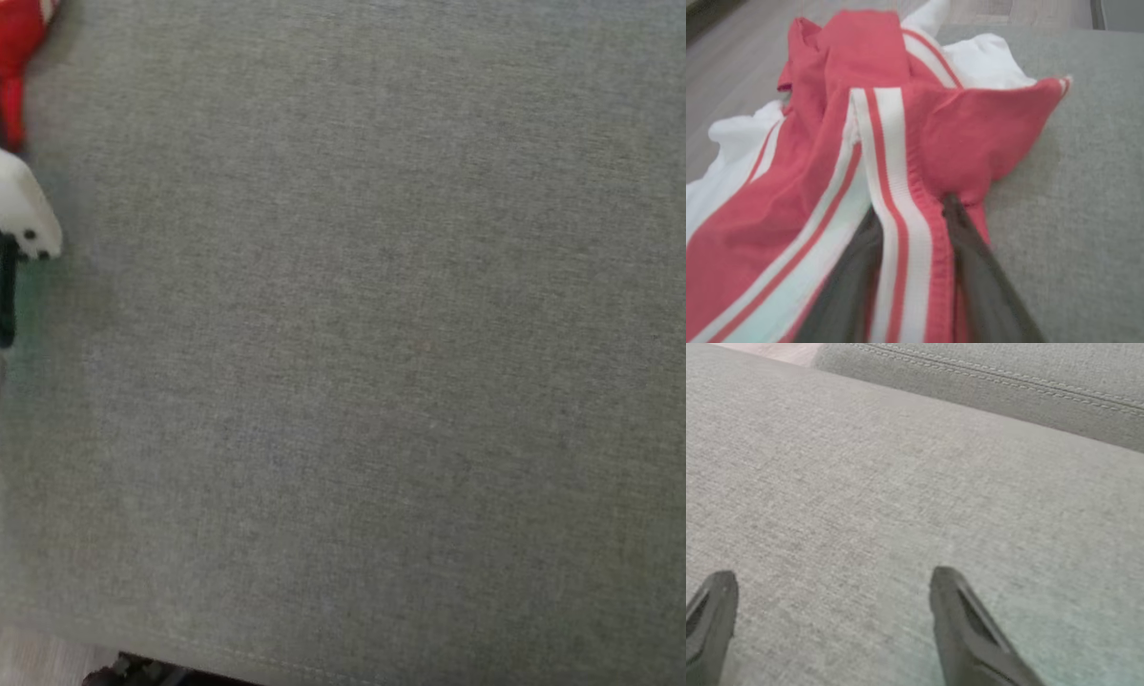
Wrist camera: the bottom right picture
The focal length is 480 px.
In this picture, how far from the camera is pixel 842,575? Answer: That's 0.128 m.
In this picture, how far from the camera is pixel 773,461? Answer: That's 0.170 m.
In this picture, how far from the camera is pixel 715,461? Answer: That's 0.163 m.
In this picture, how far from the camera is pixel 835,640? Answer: That's 0.110 m.
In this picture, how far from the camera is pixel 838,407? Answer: That's 0.216 m.
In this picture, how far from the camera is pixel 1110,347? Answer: That's 0.408 m.
